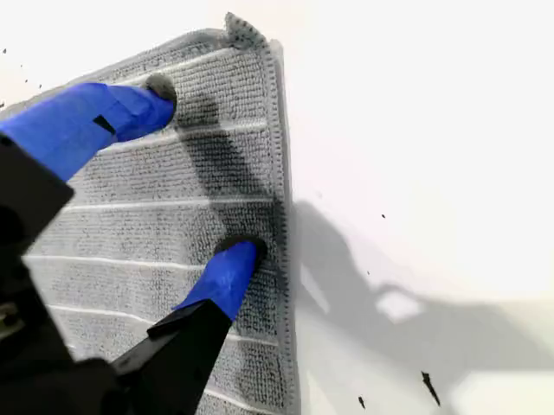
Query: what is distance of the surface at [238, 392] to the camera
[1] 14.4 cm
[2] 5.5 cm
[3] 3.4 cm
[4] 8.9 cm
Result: [1] 14.4 cm
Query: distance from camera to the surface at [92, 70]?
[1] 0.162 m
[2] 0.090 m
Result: [1] 0.162 m
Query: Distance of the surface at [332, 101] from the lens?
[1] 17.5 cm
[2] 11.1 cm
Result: [2] 11.1 cm
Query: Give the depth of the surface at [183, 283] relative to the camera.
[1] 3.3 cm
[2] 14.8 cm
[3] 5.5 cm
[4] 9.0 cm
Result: [2] 14.8 cm
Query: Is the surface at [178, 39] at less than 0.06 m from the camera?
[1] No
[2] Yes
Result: [1] No
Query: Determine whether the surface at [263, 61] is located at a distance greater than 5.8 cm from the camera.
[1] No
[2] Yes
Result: [2] Yes
